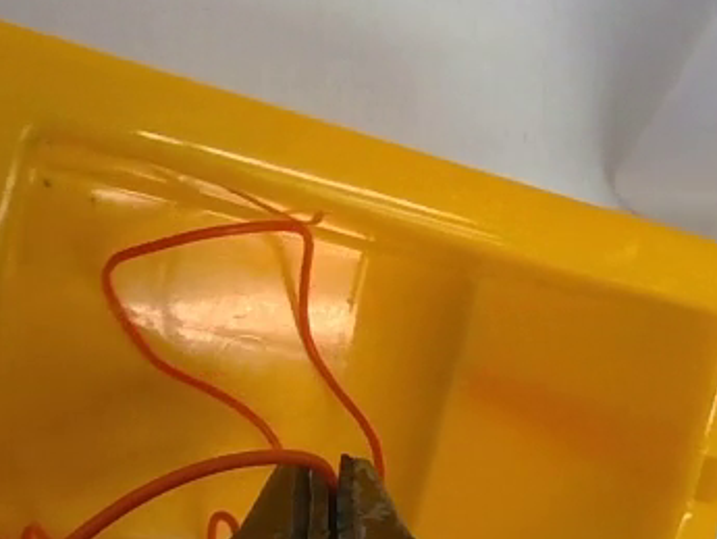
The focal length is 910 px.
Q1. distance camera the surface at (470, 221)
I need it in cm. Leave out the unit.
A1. 11.9

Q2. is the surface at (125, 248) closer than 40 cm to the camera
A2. yes

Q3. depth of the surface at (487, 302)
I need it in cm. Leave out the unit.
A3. 19.7

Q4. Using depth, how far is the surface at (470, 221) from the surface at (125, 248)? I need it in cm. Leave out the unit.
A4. 8.2

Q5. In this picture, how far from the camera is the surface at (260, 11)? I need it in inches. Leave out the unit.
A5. 7.3

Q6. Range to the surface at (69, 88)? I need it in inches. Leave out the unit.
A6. 3.9

